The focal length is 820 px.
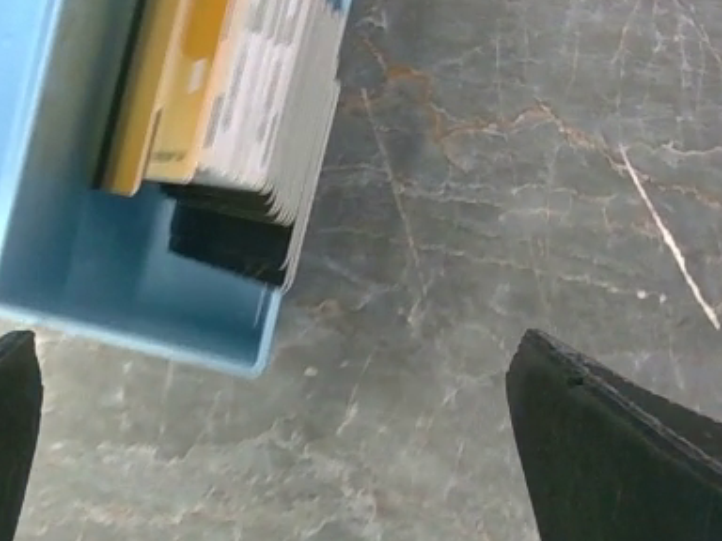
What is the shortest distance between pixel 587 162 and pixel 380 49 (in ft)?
0.26

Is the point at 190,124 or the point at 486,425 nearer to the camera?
the point at 190,124

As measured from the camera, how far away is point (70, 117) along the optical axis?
22.2 cm

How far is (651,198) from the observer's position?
28.5 cm

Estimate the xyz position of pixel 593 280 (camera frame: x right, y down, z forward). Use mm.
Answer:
(78, 3, 284)

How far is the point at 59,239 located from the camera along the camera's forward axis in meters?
0.24

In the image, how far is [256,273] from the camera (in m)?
0.21

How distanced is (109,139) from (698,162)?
7.71 inches

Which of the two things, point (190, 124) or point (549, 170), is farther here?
point (549, 170)

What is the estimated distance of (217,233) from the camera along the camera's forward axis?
0.23 m

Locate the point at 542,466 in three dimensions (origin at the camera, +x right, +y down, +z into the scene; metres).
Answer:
(0.029, 0.031, 0.134)

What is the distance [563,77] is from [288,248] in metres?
0.13

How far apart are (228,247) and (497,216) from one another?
0.10 m

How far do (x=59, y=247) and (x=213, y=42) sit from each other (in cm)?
8.6

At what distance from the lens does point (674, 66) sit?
285mm

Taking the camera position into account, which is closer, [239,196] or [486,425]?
[239,196]

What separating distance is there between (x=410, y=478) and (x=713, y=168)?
5.79 inches

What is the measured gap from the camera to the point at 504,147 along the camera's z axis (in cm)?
28.2

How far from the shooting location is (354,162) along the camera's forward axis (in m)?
0.28

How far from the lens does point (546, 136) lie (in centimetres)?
28.2

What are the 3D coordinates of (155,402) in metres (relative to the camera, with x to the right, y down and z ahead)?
(-0.071, 0.046, 0.275)
